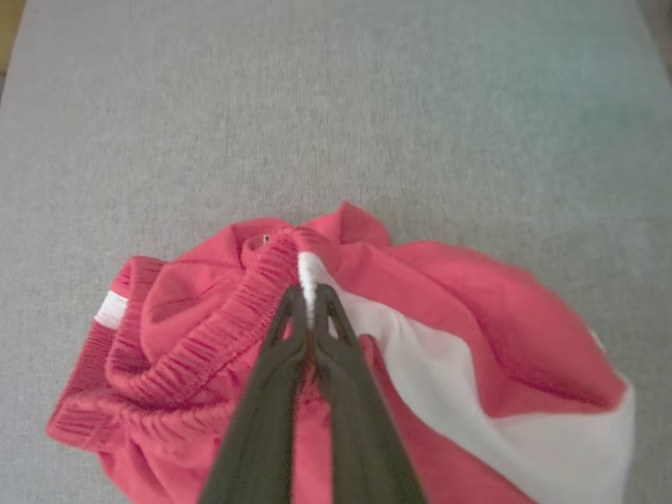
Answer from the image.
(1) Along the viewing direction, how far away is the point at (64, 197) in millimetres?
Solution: Close to 221 millimeters.
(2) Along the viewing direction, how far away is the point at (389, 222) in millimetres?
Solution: Close to 179 millimeters.
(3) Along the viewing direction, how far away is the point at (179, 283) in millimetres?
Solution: Close to 133 millimeters.
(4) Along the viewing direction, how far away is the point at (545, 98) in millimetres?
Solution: Close to 191 millimeters.
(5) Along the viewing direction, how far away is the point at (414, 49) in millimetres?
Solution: Close to 203 millimeters.
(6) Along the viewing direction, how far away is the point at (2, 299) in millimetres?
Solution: Close to 219 millimeters.
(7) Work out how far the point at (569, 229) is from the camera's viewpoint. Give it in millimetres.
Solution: Looks like 175 millimeters.
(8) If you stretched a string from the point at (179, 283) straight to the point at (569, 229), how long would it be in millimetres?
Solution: Around 183 millimeters, point to point.
